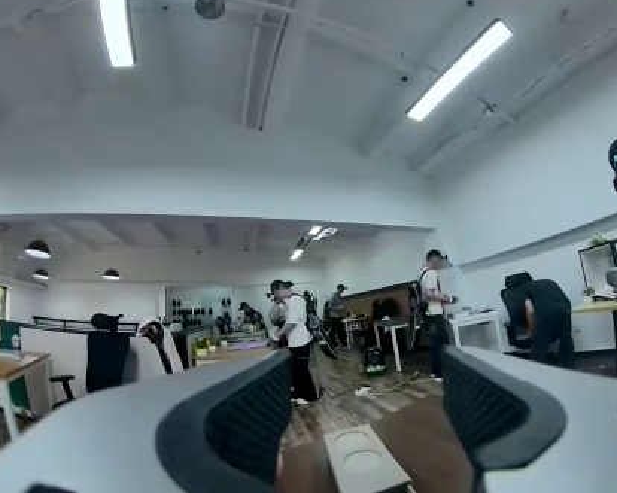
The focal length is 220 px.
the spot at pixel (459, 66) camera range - 1.24 meters
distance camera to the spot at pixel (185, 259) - 5.07 meters
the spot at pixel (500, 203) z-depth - 2.20 meters
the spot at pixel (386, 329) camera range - 4.34 meters
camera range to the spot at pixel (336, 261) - 5.86 meters
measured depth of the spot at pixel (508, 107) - 1.75 meters
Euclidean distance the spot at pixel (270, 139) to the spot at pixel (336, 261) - 3.75 meters
